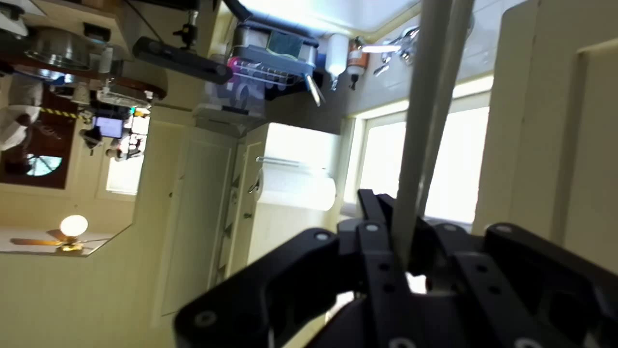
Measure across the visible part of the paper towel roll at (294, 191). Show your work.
Actual span ≈ 14.5 cm
Endpoints: (293, 206), (298, 169)
Span in the image = √((298 - 293)² + (206 - 169)²) = 37 px
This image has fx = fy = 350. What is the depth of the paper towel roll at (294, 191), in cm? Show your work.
Distance from the camera = focal length · actual span / span in the image = 350 · 14.5 / 37 = 137.2 cm
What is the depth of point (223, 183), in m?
2.169
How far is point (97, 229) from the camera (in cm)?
398.7
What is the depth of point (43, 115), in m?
3.713
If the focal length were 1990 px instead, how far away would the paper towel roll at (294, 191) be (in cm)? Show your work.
Distance from the camera = focal length · actual span / span in the image = 1990 · 14.5 / 37 = 779.9 cm
